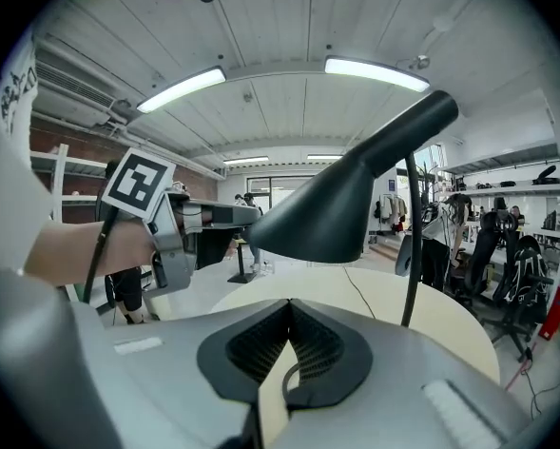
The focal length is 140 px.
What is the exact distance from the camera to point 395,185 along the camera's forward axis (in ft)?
11.579

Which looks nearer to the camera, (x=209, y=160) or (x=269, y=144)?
(x=269, y=144)

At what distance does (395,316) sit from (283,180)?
408.2 cm

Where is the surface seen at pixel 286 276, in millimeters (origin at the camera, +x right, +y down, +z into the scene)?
(31, 256, 680)

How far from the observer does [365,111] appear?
5.324ft

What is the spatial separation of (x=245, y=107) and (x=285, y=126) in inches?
30.72

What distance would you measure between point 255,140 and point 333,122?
1.534 m

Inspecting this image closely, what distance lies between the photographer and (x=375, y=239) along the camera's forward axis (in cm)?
376.2

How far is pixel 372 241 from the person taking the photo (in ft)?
12.430

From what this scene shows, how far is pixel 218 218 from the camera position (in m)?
0.154

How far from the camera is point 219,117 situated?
188.5 centimetres

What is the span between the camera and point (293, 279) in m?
0.645

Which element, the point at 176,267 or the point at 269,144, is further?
the point at 269,144

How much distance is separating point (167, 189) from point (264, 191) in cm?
418.3

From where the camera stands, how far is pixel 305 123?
2131 mm

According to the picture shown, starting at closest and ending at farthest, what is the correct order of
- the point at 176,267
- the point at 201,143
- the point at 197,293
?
the point at 176,267 → the point at 197,293 → the point at 201,143

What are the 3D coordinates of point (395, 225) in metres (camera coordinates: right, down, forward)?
(3.524, 0.011, 3.642)

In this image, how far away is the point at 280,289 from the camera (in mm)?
558

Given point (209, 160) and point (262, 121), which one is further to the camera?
point (209, 160)

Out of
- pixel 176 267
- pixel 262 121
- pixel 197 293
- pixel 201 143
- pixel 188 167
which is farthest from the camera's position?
pixel 188 167

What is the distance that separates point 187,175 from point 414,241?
13.567 feet

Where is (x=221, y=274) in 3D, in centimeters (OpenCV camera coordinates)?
(-99.3, 82.3, 224.7)

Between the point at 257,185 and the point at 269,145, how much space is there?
1.649 metres
